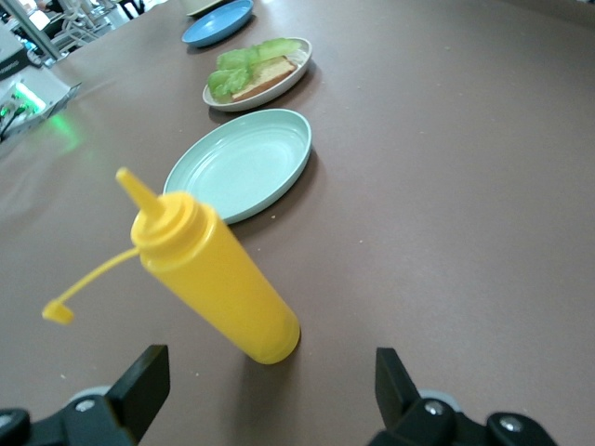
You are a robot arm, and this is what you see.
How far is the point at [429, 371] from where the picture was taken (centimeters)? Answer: 23.2cm
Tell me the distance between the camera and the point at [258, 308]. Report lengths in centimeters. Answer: 23.3cm
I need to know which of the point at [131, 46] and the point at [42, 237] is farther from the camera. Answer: the point at [131, 46]
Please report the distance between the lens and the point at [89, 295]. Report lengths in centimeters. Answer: 41.2cm
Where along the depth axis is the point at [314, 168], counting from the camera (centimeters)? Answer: 41.3cm
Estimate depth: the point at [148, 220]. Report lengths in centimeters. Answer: 18.2cm
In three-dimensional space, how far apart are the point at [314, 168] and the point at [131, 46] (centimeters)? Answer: 111.2cm
